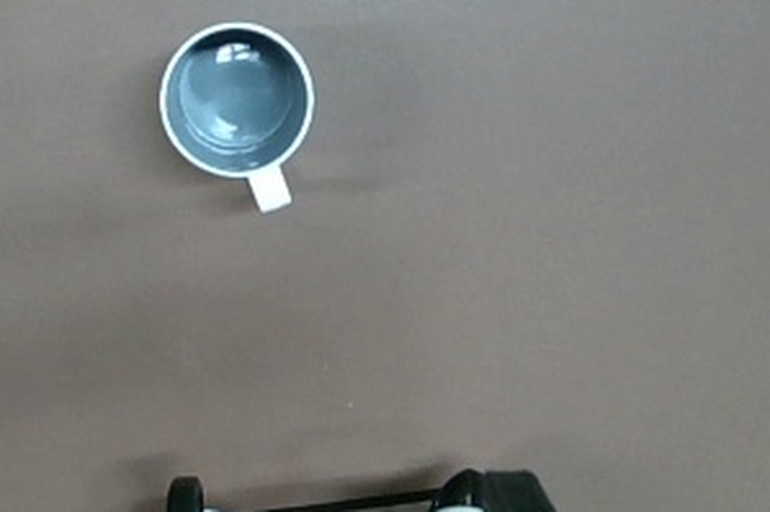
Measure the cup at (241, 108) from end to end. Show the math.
Physical size ≈ 9.1 cm
Endpoints: (160, 81), (307, 130)
Size in the image = √((307 − 160)² + (130 − 81)²) = 155 px
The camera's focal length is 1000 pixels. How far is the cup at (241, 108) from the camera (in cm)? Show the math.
Depth = focal length × physical size / size in the image = 1000 × 9.1 / 155 = 58.7 cm
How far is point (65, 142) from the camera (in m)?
0.628
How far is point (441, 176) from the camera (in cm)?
63.1
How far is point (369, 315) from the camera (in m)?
0.640
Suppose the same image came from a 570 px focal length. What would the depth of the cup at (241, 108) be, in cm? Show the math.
Depth = focal length × physical size / size in the image = 570 × 9.1 / 155 = 33.5 cm
